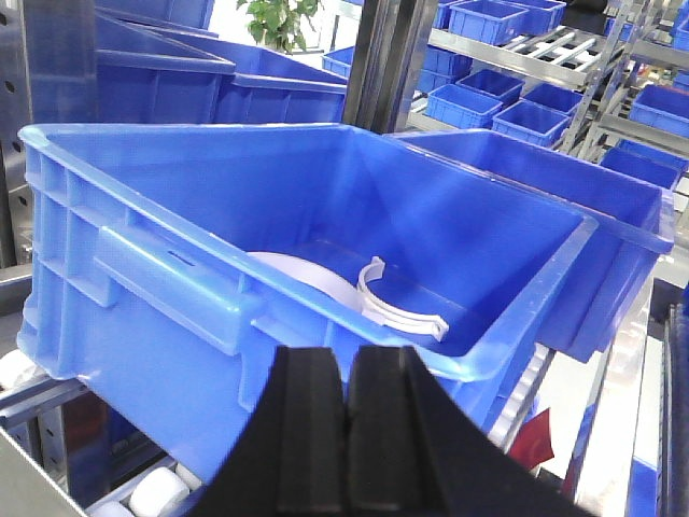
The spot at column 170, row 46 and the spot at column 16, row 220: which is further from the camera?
The spot at column 170, row 46

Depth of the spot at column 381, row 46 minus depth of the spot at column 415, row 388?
83.2 cm

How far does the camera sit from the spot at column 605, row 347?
62.6 cm

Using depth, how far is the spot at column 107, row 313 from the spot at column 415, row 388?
28.4 cm

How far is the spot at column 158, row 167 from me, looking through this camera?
43.3 cm

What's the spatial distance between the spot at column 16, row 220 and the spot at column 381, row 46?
65.8 cm

